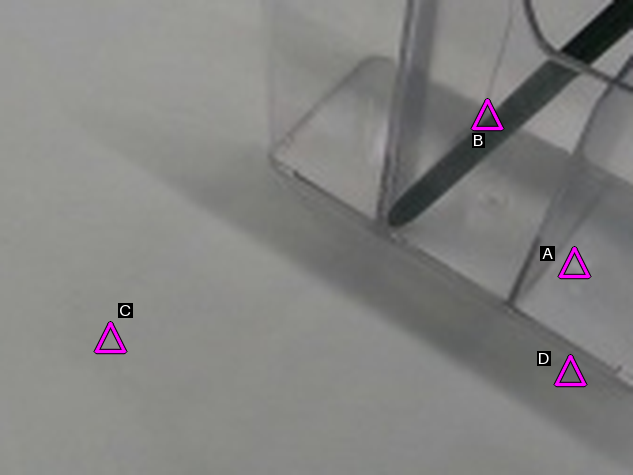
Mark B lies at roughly 0.17 meters from the camera.
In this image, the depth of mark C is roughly 0.22 meters.
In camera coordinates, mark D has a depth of 0.22 meters.
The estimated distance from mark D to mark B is 0.08 meters.
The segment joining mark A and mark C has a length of 0.12 meters.
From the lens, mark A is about 0.19 meters away.
